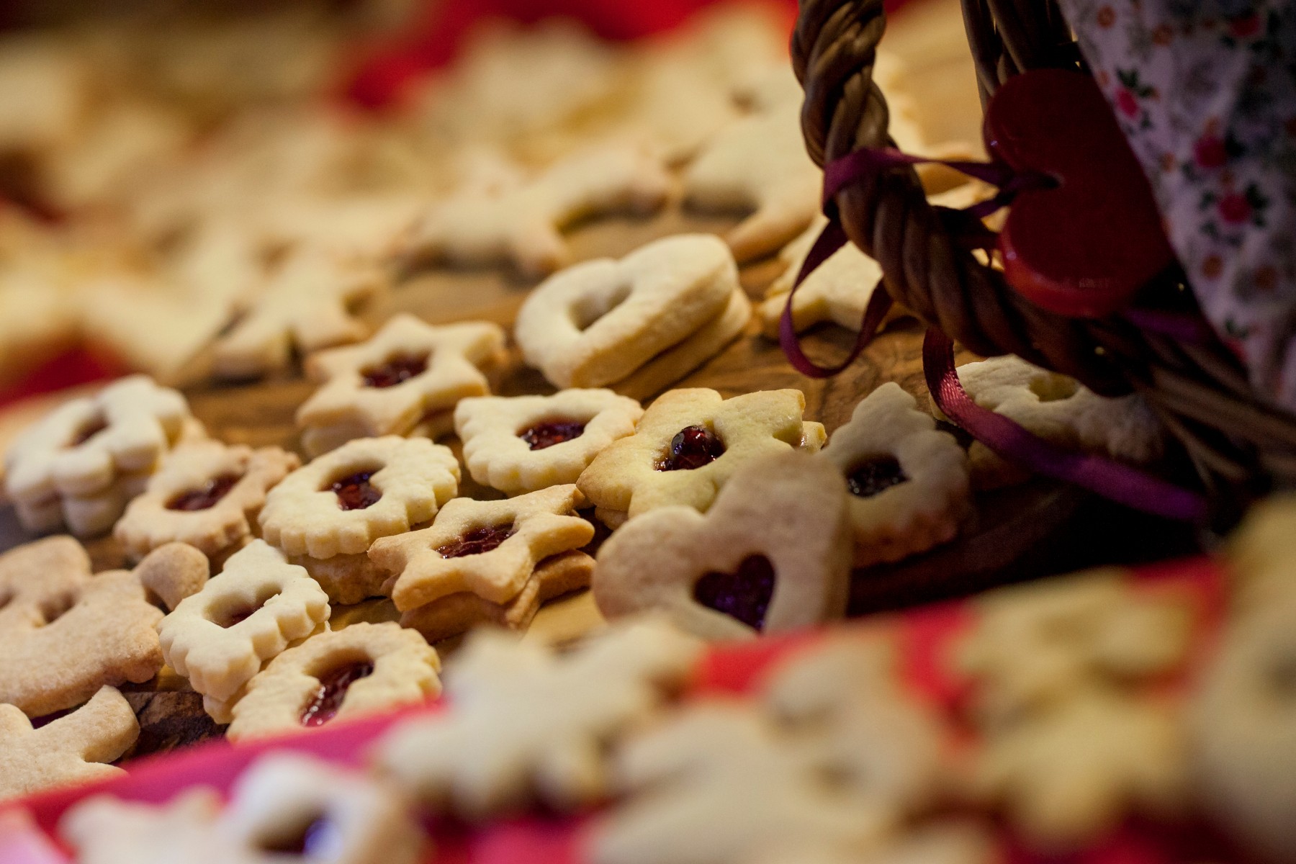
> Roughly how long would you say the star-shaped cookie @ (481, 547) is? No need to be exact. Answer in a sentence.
It measures roughly 49 mm.
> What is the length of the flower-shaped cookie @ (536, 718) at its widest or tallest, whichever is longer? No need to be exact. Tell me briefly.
About 57 mm.
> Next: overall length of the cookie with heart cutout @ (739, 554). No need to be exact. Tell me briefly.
Probably 55 mm.
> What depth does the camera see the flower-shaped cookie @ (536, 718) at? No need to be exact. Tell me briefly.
Close to 293 mm.
